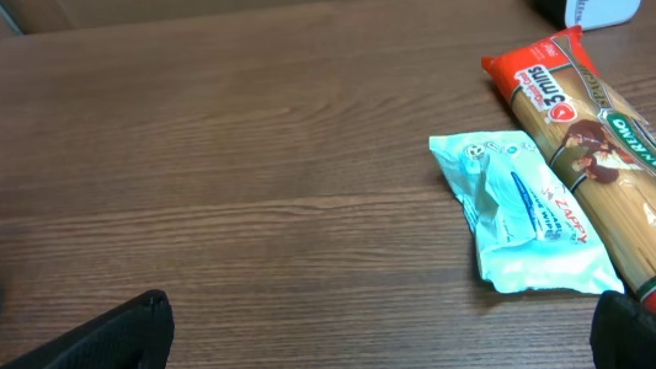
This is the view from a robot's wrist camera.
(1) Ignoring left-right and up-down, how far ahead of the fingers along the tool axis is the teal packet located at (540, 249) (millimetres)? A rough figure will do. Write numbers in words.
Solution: one hundred twenty millimetres
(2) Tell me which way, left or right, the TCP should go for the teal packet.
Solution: right
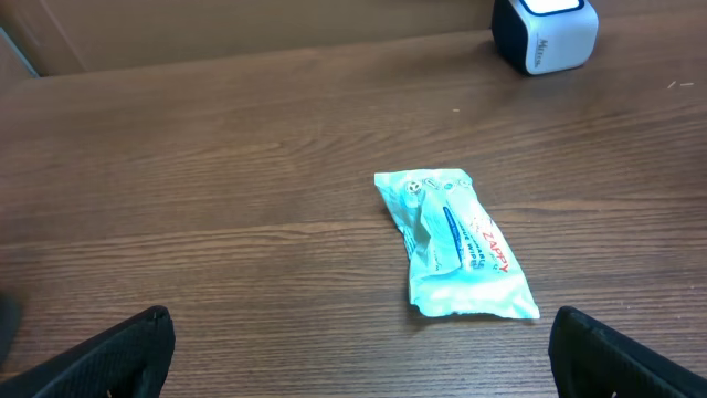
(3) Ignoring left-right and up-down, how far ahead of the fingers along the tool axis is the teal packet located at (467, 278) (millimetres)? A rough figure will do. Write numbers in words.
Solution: one hundred eighteen millimetres
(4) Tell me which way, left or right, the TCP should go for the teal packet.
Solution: right
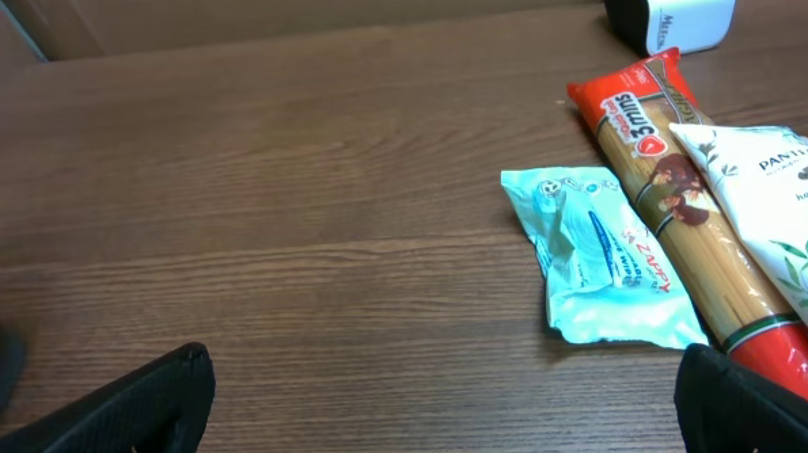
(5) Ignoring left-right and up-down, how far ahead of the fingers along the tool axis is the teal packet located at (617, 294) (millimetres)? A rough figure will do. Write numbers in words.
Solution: one hundred twenty millimetres
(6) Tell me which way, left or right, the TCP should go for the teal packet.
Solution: right
